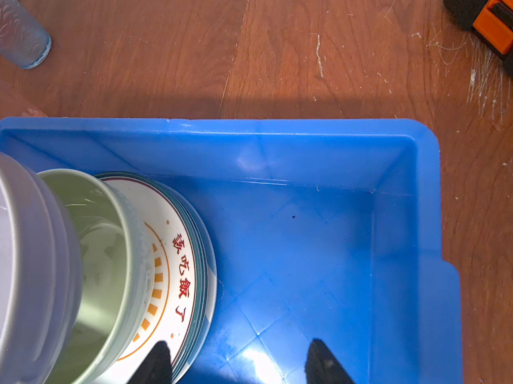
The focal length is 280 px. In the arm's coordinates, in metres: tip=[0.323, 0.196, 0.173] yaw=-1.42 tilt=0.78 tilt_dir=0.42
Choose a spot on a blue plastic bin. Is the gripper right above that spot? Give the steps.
Blue plastic bin: pixel (315, 198)
Spot straight below the gripper: (282, 311)
Error right in the picture ≈ 0.036 m
Error up in the picture ≈ 0.094 m
Picture right, in the arm's axes = (cos(yaw), sin(yaw)) = (cos(-1.42), sin(-1.42)) = (0.150, -0.989)
Picture up, in the arm's axes = (-sin(yaw), cos(yaw)) = (0.989, 0.150)
Move = error right · picture right + error up · picture up = 0.036 · (0.150, -0.989) + 0.094 · (0.989, 0.150) = (0.098, -0.022) m
Goal = tip + move = (0.323, 0.196) + (0.098, -0.022) = (0.421, 0.174) m
Distance to move = √(0.098² + (-0.022)²) = 0.100 m
Lined up (within 0.02 m)? 0.100 ≥ 0.02, so no
